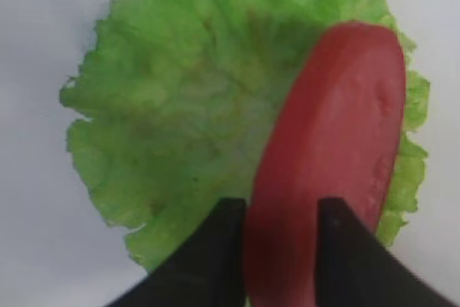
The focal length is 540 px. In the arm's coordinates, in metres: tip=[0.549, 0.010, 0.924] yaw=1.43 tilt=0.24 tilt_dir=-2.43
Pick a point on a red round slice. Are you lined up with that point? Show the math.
Red round slice: at (335, 157)
Spot straight below the gripper: (282, 278)
Offset right in the image: about 0.010 m
Offset up in the image: about 0.024 m
Image right, in the arm's axes = (cos(yaw), sin(yaw)) = (cos(1.43), sin(1.43)) = (0.140, 0.990)
Image up, in the arm's axes = (-sin(yaw), cos(yaw)) = (-0.990, 0.140)
Move = offset right * image right + offset up * image up = 0.010 * (0.140, 0.990) + 0.024 * (-0.990, 0.140) = (-0.022, 0.013) m
Goal = tip + move = (0.549, 0.010) + (-0.022, 0.013) = (0.527, 0.023) m
Distance to move = sqrt((-0.022)^2 + 0.013^2) = 0.026 m
Lined up (within 0.02 m)? 0.026 >= 0.02, so no
